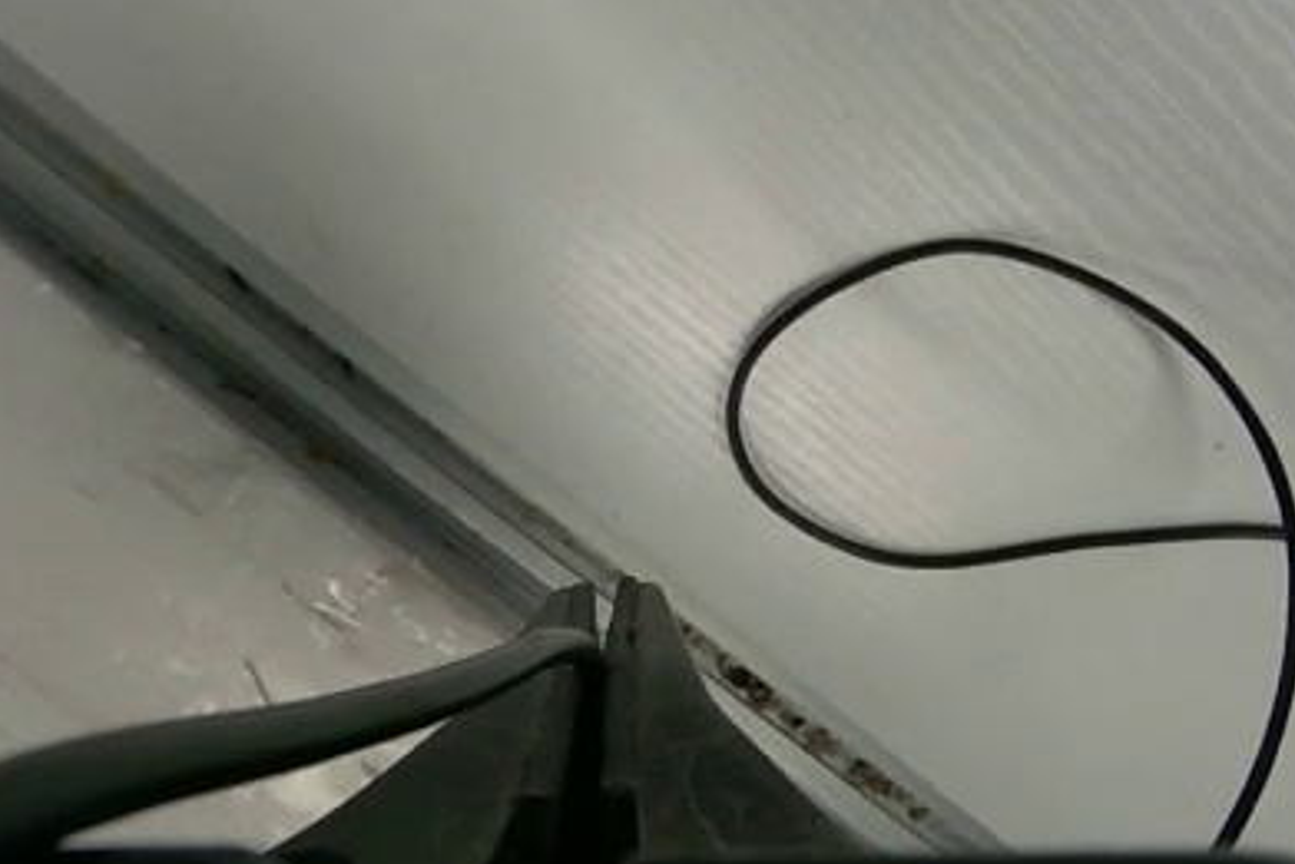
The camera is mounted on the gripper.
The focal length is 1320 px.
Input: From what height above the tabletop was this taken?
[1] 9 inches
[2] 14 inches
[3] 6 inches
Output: [1]
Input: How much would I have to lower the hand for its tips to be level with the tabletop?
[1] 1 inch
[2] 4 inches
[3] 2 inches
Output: [2]
